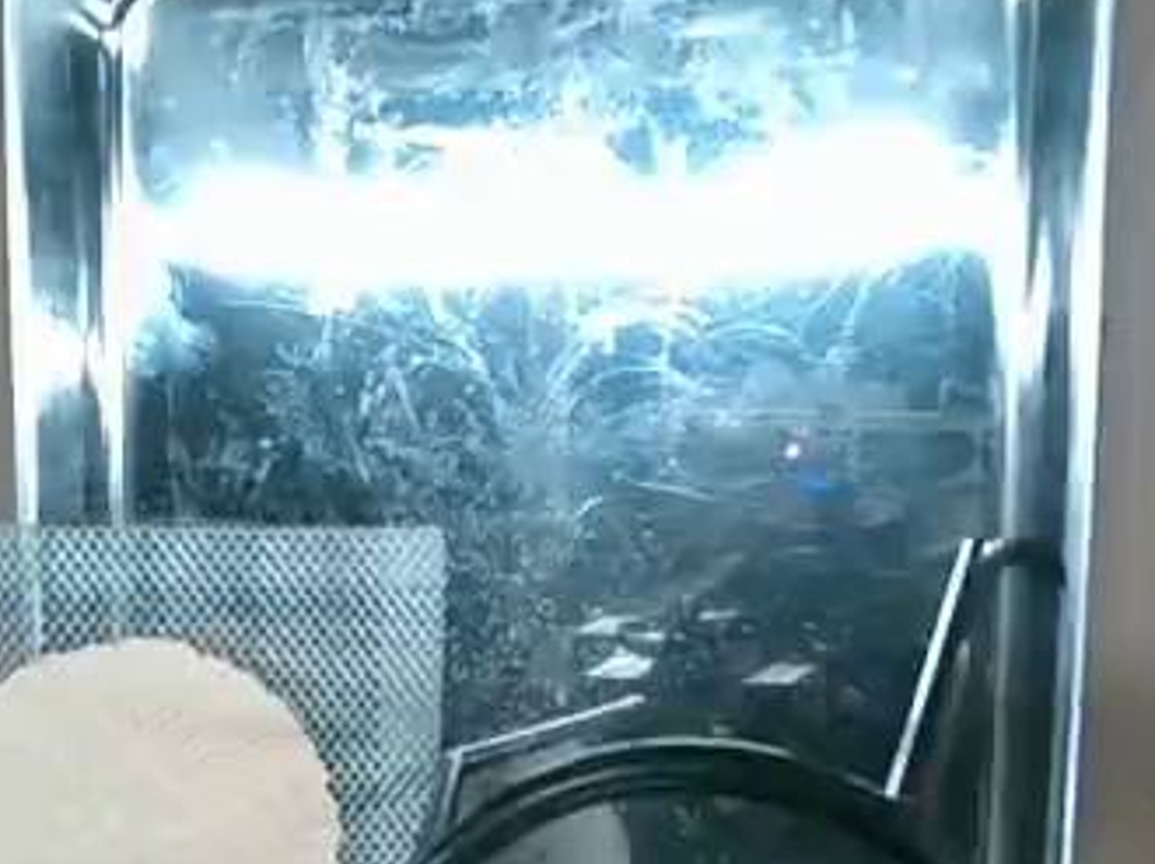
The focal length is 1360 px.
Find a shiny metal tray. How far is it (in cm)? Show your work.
Pixel: (589, 194)
Endpoints: (13, 340), (1097, 380)
Span in pixels = √((1097 - 13)² + (380 - 340)²) = 1085 px
Actual span ≈ 20.4 cm
Depth = focal length × actual span / span in pixels = 1360 × 20.4 / 1085 = 25.6 cm
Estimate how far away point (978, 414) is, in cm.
25.1
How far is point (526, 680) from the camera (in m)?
0.275
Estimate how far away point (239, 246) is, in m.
0.278
